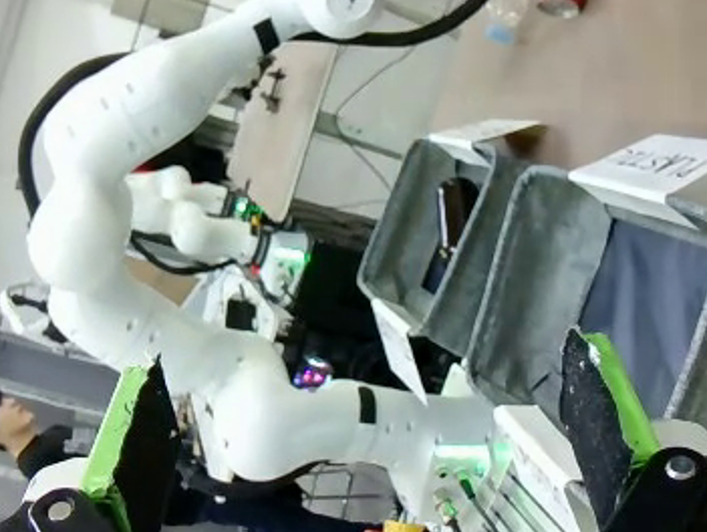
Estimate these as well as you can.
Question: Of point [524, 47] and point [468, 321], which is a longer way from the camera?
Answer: point [524, 47]

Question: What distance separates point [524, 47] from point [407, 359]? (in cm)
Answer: 43.1 centimeters

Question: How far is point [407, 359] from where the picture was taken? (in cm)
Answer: 86.4 centimeters

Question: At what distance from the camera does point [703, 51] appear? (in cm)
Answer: 59.8 centimeters

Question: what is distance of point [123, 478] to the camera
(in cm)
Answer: 11.3 centimeters

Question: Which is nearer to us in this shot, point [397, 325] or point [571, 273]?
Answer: point [571, 273]

